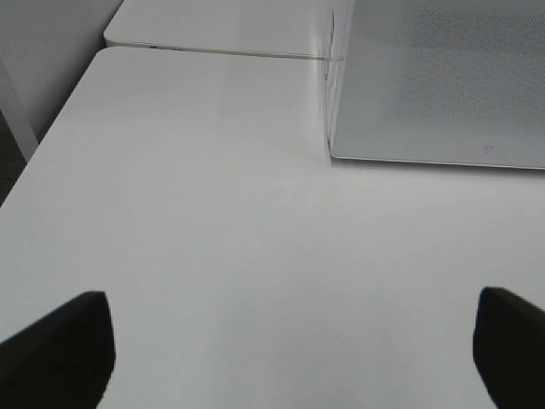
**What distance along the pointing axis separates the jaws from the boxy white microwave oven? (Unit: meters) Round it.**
0.34 metres

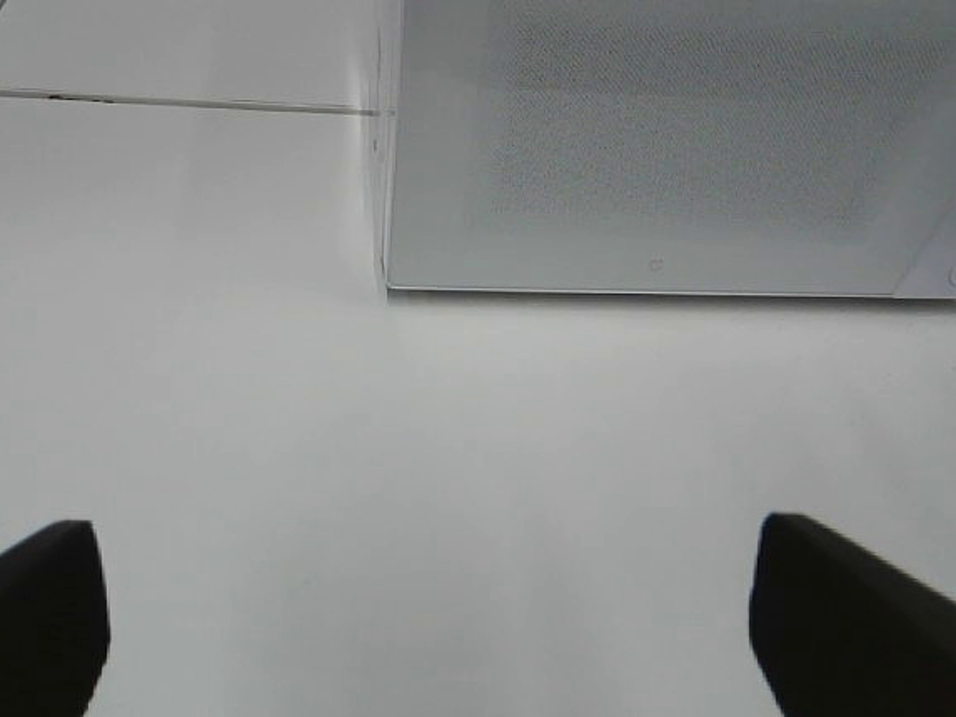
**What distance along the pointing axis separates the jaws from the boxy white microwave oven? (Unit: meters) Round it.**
0.35 metres

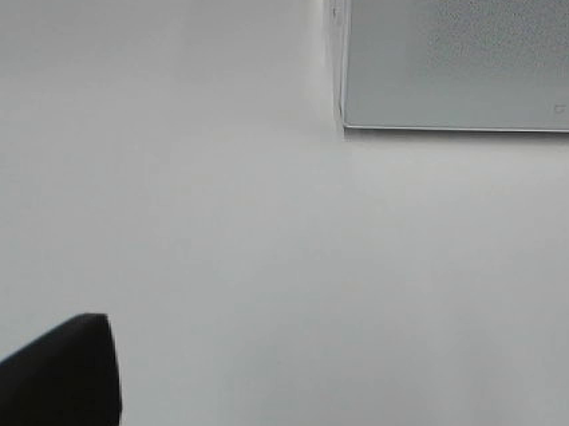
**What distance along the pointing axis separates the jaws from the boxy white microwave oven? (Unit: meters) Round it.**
0.35 metres

